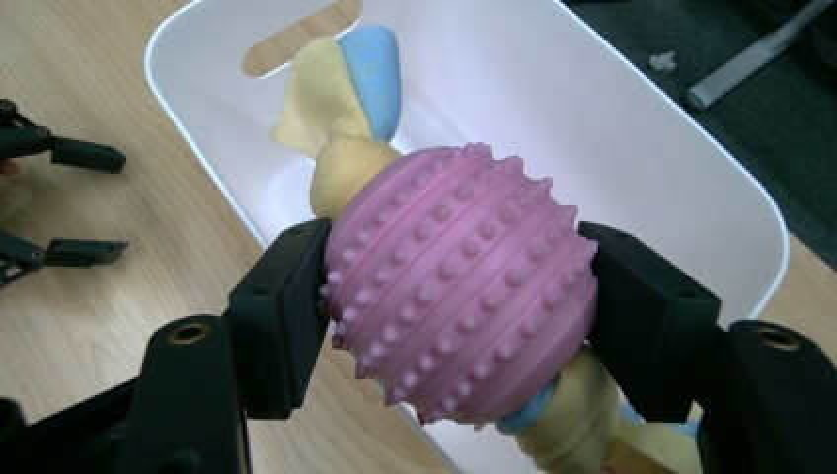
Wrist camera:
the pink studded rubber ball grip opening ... 5.0 cm
